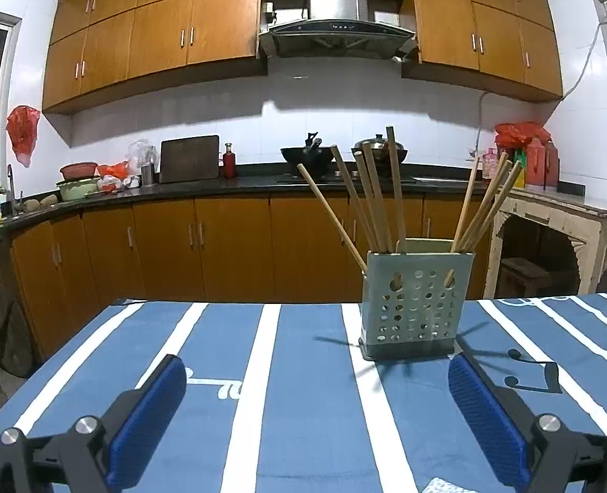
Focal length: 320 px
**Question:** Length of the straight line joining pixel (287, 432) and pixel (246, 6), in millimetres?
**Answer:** The distance is about 1964 mm.

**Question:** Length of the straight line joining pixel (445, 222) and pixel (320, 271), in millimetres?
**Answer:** The distance is about 693 mm.

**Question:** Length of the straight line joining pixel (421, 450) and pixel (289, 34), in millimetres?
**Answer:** The distance is about 1796 mm.

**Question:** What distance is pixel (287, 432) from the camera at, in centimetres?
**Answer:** Looks like 26.5 cm.

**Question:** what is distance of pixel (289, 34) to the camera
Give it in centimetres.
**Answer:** Close to 143.2 cm.

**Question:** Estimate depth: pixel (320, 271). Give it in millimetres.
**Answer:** I'd estimate 1602 mm.

